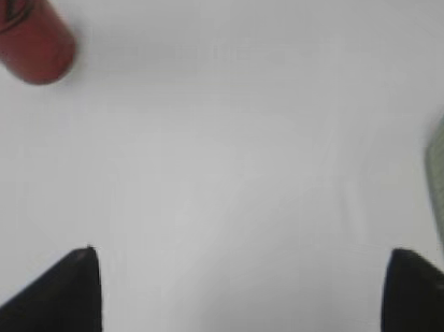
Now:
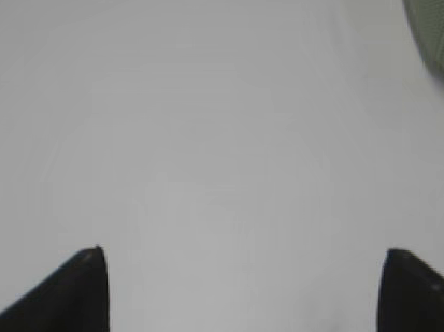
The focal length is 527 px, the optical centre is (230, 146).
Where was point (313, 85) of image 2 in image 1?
[317, 297]
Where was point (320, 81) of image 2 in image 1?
[326, 290]
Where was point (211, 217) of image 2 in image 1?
out of view
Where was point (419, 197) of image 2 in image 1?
out of view
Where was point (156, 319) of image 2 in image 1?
out of view
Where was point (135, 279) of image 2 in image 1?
out of view
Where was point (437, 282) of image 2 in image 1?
on the gripper
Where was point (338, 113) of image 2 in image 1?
out of view
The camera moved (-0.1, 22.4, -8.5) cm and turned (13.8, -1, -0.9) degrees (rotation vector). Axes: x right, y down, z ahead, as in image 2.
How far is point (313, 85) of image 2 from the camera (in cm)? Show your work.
In image 1: (317, 297)
Lens distortion: small
With the camera's turn undone = (317, 297) rotated by (-13.8, 1, 0.9) degrees = (333, 450)
Shift in y = 450 − 85 = 365 px
Pixels from centre = 450 − 146 = 304 px
Depth = (focal length × move down − pixels from centre × move ahead) ÷ shift = (527 × 22.4 − 304 × (-8.5)) ÷ 365 = (11804.8 − (-2584)) ÷ 365 = 14388.8 ÷ 365 = 39.4 cm
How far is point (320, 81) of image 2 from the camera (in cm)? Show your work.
In image 1: (326, 290)
Lens distortion: small
With the camera's turn undone = (326, 290) rotated by (-13.8, 1, 0.9) degrees = (343, 442)
Shift in y = 442 − 81 = 361 px
Pixels from centre = 442 − 146 = 296 px
Depth = (focal length × move down − pixels from centre × move ahead) ÷ shift = (527 × 22.4 − 296 × (-8.5)) ÷ 361 = (11804.8 − (-2516)) ÷ 361 = 14320.8 ÷ 361 = 39.7 cm
